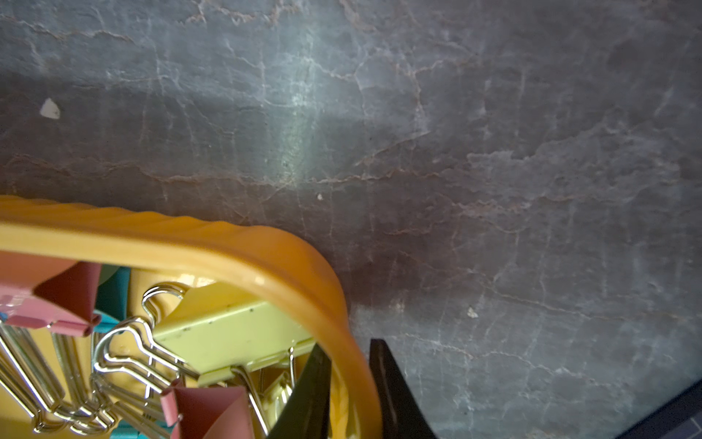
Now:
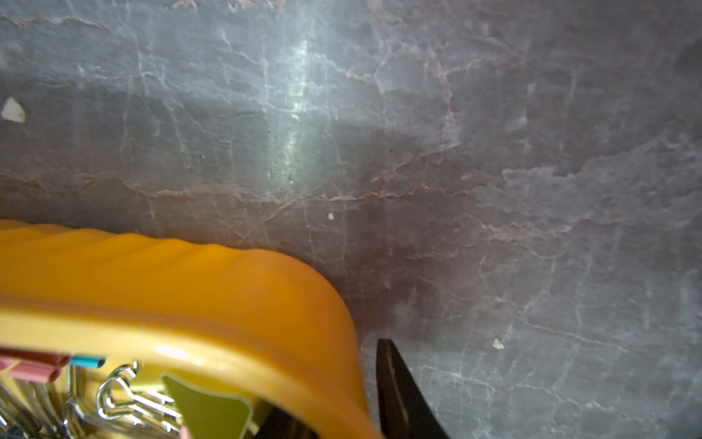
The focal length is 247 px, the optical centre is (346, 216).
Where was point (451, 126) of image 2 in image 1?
[421, 116]
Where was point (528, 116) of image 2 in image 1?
[486, 108]
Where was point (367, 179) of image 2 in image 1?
[350, 163]
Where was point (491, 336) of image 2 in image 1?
[465, 305]
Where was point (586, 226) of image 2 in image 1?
[543, 203]
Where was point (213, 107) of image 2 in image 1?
[218, 103]
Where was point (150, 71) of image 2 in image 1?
[166, 74]
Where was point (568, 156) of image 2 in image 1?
[523, 141]
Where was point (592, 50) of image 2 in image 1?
[537, 51]
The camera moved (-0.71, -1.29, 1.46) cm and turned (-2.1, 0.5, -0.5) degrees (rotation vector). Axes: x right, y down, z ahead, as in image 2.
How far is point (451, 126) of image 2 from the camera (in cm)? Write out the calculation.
Same point in image 1: (421, 116)
Lens distortion: small
Corrected for the turn = (421, 116) rotated by (2.1, -0.5, 0.5) degrees = (421, 106)
Shift in x = 421 - 451 = -30 px
Pixels from centre = 421 - 346 = 75 px
Depth = (focal length * move right - pixels from centre * move ahead) / shift = (247 * (-0.71) - 75 * 1.46) / (-30) = (-175.37 - 109.5) / (-30) = -284.87 / (-30) = 9.5 cm
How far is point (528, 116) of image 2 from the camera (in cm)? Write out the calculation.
Same point in image 1: (486, 108)
Lens distortion: small, but non-square pixels can throw off triangulation
Depth: about 9.2 cm
